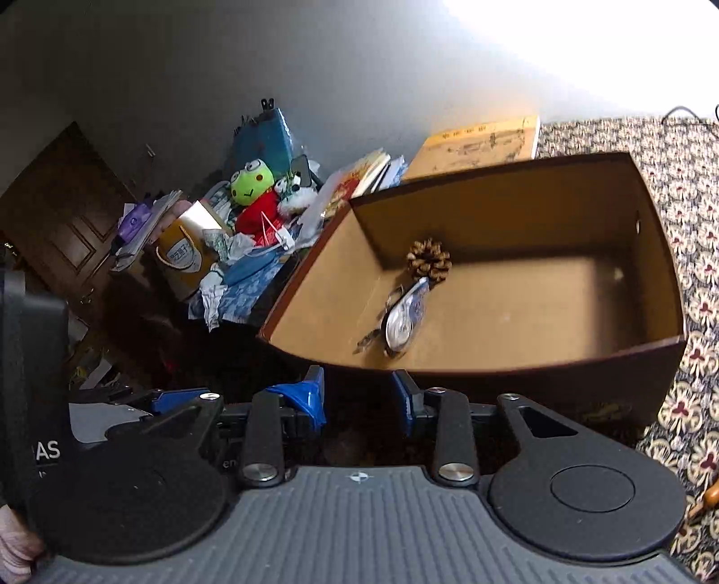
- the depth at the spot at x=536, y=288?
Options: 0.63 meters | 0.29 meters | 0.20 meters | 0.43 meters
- 0.29 meters
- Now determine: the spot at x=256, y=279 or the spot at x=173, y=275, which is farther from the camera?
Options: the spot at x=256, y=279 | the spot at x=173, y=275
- the spot at x=173, y=275
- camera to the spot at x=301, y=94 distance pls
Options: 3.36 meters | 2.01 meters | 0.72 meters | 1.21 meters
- 0.72 meters
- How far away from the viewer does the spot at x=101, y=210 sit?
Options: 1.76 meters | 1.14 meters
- 1.76 meters
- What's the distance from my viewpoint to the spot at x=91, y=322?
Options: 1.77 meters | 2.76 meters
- 1.77 meters
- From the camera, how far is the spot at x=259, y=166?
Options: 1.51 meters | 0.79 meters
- 0.79 meters
